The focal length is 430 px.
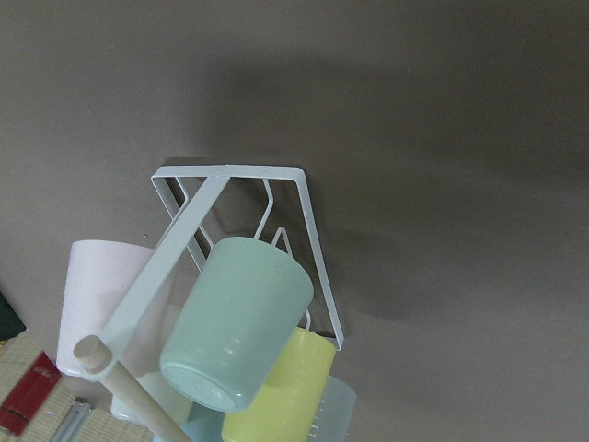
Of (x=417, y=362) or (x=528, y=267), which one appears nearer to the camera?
(x=528, y=267)

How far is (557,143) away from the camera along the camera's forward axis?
0.249m

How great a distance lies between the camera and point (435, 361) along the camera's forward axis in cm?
43.9

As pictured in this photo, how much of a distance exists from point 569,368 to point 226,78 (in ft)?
1.263

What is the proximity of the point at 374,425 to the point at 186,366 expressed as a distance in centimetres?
44.9

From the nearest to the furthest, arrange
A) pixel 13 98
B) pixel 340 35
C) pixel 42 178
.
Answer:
pixel 340 35, pixel 13 98, pixel 42 178

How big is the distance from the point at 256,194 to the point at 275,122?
74 millimetres

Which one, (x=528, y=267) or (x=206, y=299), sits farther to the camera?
(x=528, y=267)

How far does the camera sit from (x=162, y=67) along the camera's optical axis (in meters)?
0.296

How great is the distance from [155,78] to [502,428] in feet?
1.694

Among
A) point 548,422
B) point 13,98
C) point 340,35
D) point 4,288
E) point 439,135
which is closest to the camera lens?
point 340,35

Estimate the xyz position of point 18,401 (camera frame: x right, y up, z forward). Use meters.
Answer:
(-0.530, -0.341, 0.816)

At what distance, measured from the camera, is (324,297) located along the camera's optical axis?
16.57 inches

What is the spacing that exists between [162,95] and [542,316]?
34.6 cm

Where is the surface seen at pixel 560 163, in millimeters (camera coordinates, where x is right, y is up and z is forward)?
(160, 36, 257)

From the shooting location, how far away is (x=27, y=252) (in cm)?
54.4

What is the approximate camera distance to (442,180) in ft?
0.952

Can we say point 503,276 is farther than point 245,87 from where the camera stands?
Yes

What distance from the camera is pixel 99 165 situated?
15.17 inches

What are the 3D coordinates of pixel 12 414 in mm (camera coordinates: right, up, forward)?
(-534, -362, 804)

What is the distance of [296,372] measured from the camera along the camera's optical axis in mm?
296

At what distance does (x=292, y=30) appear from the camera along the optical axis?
0.252 metres

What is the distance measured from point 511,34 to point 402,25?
0.055m
